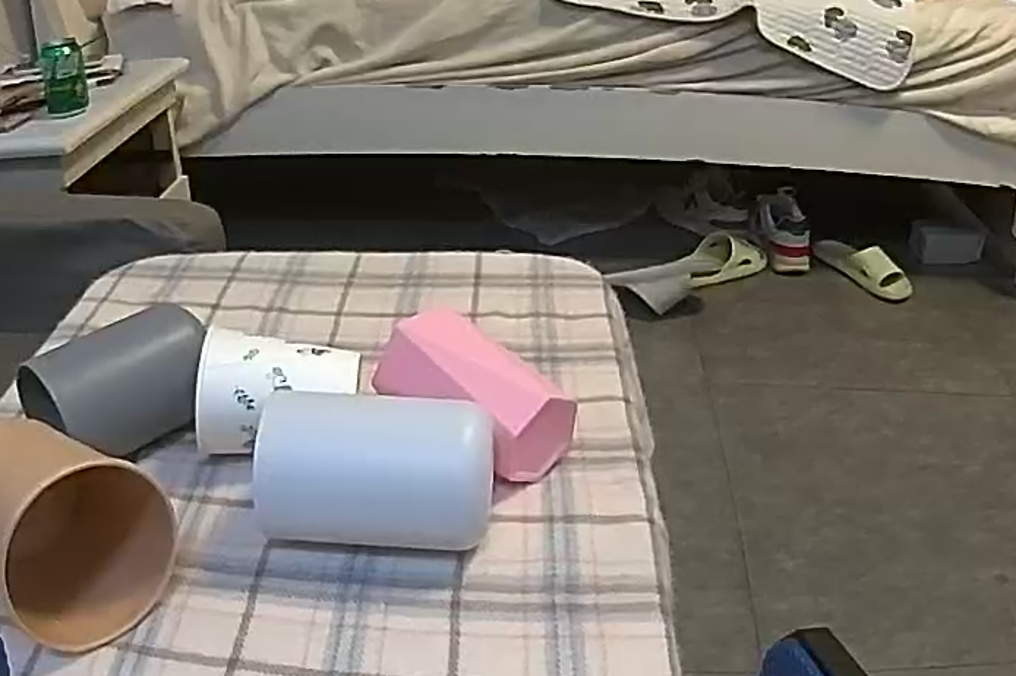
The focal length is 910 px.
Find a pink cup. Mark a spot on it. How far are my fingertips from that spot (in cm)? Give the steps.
Where the fingertips would meet: pixel (397, 615), depth ≈ 12.9 cm
Pink cup: pixel (432, 356), depth ≈ 46.4 cm
Forward = object depth - fingertip depth = 46.4 - 12.9 = 33.5 cm
Right of the fingertips ≈ 2.1 cm
Down from the fingertips ≈ -4.2 cm
Straight-line distance = sqrt(forward^2 + right^2 + down^2) = sqrt(33.5^2 + 2.1^2 + (-4.2)^2) = 33.8 cm
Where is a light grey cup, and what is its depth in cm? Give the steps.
Pixel: (114, 389)
Opposite edges: (97, 330), (146, 445)
Size in pixels = sqrt((146 - 97)^2 + (445 - 330)^2) = 125 px
Actual size ≈ 6.9 cm
Distance from the camera = focal length * actual size / size in pixels = 910 * 6.9 / 125 = 50.2 cm
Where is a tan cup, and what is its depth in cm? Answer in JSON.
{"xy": [75, 534], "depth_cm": 43.0}
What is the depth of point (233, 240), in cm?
197.0
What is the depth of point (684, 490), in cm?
120.3
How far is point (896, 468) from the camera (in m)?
1.192
